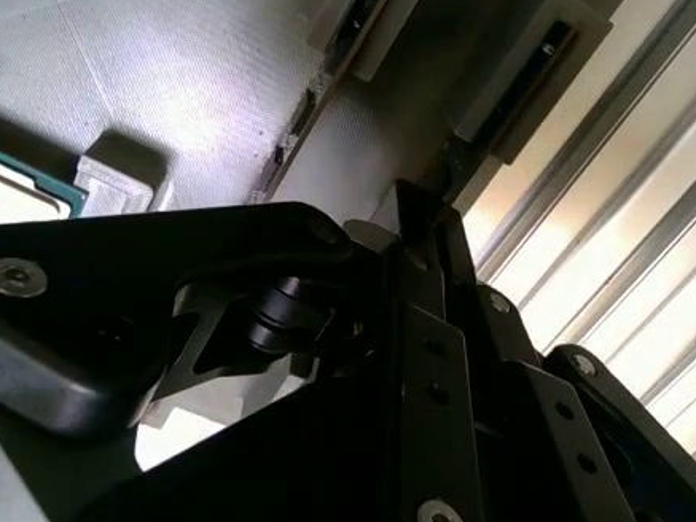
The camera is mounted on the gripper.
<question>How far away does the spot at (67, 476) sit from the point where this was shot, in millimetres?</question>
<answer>69 millimeters</answer>
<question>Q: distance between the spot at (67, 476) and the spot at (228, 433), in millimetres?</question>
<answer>17 millimeters</answer>
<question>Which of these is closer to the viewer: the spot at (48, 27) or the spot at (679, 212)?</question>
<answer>the spot at (48, 27)</answer>
